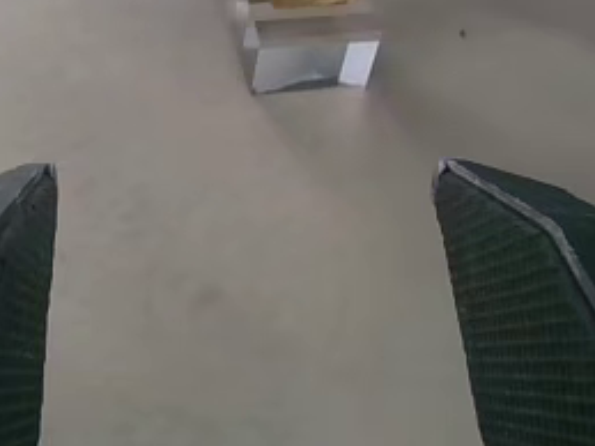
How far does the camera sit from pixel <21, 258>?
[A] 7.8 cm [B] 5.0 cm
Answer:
[A] 7.8 cm
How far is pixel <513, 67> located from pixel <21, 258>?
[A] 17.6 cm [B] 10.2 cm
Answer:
[A] 17.6 cm
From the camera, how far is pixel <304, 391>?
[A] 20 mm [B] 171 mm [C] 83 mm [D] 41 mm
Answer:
[B] 171 mm
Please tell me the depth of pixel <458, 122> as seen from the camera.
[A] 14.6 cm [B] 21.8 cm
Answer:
[B] 21.8 cm
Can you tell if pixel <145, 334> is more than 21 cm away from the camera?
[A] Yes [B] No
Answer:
[B] No
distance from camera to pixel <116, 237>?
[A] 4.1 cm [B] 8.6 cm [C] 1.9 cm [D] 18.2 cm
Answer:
[D] 18.2 cm
